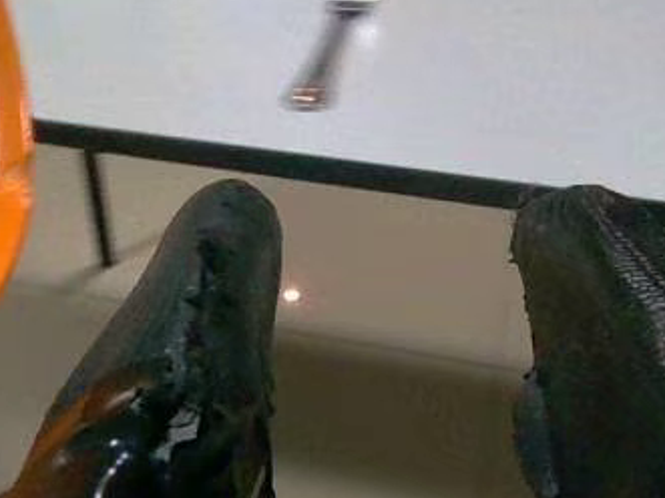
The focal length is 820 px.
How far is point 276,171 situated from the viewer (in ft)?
1.208

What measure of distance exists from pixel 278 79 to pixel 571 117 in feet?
0.487

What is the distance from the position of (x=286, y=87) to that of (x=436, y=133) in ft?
0.284

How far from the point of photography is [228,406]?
0.224ft

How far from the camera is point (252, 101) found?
400 millimetres

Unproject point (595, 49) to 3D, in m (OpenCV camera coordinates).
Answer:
(0.145, -0.110, 0.440)

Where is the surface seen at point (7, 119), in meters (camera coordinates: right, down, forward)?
(-0.096, -0.038, 0.240)

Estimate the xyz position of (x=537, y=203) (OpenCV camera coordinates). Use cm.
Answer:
(2.4, -0.5, 9.7)

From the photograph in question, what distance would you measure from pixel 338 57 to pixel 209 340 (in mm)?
384

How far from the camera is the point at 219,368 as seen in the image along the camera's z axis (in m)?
0.069

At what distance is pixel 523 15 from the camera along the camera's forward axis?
1.573ft

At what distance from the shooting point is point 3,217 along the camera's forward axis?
0.758 ft

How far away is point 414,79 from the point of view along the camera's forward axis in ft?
1.367

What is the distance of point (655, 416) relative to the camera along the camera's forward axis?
2.58 inches

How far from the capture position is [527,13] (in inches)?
18.99
